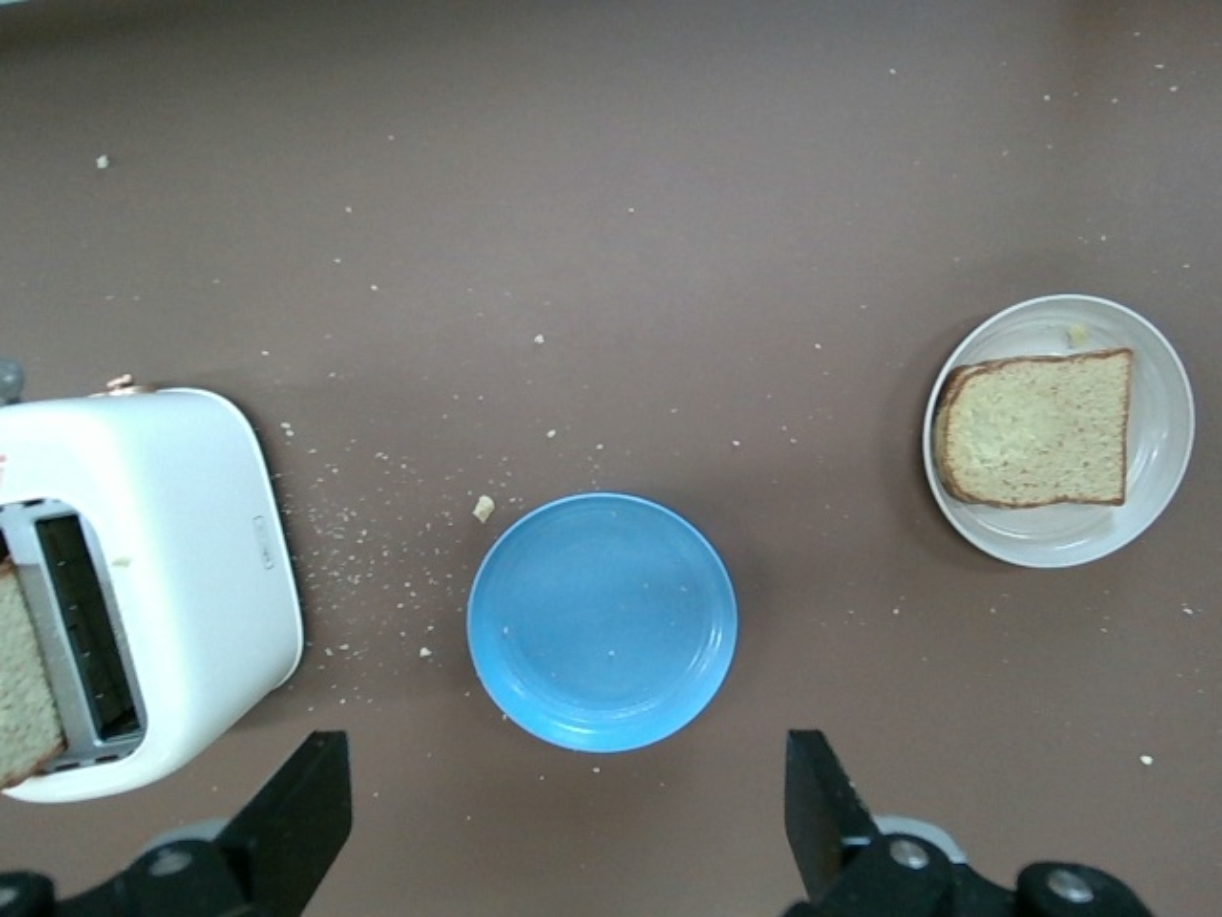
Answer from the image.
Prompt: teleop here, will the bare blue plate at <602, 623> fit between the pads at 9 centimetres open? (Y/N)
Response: N

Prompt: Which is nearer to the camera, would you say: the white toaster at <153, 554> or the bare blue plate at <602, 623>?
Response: the white toaster

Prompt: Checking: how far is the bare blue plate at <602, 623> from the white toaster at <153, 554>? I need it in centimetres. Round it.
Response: 30 centimetres

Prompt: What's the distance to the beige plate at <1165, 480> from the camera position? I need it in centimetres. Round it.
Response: 54 centimetres

